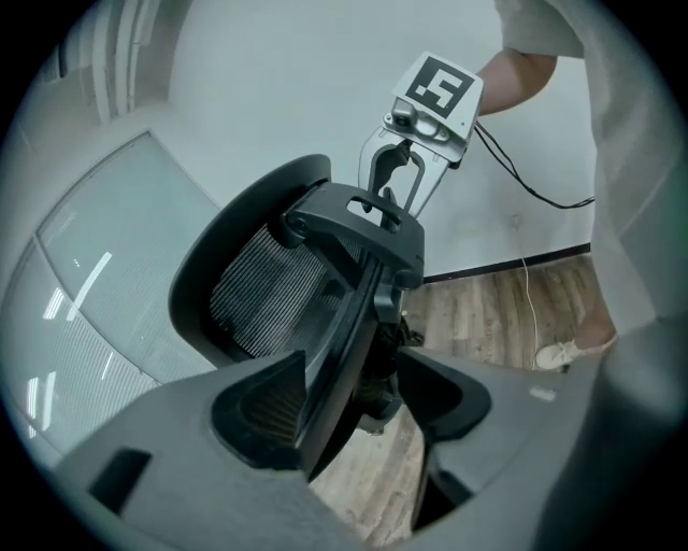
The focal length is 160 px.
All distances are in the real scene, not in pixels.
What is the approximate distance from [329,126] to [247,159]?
1.966 ft

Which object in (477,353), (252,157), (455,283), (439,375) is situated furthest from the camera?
(455,283)

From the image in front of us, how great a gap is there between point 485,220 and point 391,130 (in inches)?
33.71

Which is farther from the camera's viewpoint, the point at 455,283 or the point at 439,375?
the point at 455,283

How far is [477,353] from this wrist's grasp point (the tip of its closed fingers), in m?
0.98

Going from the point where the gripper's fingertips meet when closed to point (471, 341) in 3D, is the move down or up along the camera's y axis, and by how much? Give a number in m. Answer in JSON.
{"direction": "down", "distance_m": 0.329}

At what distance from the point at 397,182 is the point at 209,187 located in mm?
1217

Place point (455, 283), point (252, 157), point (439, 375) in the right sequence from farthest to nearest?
1. point (455, 283)
2. point (252, 157)
3. point (439, 375)

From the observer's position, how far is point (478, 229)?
28.80 inches

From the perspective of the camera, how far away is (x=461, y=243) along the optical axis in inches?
32.72

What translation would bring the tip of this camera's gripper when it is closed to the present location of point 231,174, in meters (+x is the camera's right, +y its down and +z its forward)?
(-0.840, -0.767, 0.808)

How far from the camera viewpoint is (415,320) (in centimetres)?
109.0

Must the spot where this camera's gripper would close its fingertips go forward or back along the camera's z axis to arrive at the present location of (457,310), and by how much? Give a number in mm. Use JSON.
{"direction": "forward", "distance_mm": 810}

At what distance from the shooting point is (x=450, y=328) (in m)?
0.88

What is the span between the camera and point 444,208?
715 mm

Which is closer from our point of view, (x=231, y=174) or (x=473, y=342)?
(x=473, y=342)

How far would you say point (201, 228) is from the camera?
817mm

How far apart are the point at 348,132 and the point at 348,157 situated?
116 mm

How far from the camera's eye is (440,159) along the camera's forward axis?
0.490ft

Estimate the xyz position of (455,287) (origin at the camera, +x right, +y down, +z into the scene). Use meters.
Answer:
(0.760, 0.098, 1.025)

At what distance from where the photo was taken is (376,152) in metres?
0.17

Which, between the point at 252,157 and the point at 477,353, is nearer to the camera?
the point at 477,353

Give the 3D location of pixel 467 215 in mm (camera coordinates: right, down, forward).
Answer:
(618, -301, 704)

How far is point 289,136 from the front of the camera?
65.8cm

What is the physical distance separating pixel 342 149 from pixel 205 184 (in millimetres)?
976

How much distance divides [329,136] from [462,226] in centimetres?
81.6

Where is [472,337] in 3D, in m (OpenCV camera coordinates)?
(0.711, 0.361, 0.758)
